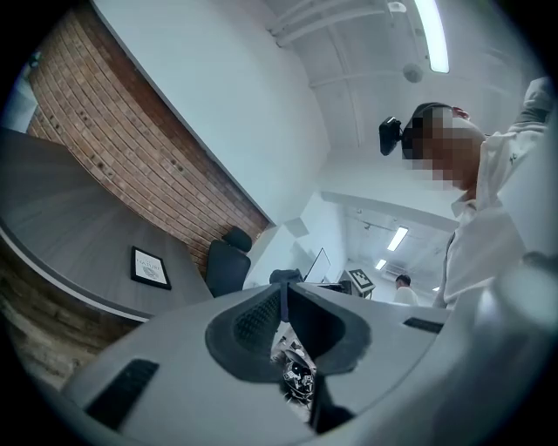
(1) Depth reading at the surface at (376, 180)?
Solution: Depth: 134 cm.
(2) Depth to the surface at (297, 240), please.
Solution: Roughly 189 cm.
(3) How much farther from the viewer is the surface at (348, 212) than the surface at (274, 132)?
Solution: 197 cm behind.
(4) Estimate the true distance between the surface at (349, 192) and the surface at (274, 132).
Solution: 105 cm or so.
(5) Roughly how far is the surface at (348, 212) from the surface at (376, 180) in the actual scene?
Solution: The distance is about 189 cm.
